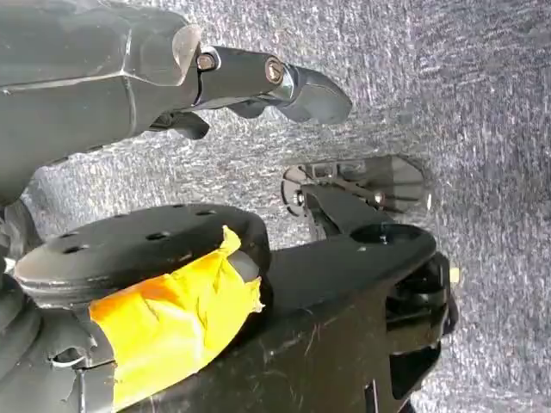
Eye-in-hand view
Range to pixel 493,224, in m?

0.521 m

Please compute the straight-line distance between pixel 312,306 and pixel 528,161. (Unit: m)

0.467 m

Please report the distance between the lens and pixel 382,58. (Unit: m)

0.529 m

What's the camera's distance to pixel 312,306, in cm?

15.3 cm

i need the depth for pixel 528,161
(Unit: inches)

19.2 in

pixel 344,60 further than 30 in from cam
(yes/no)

no

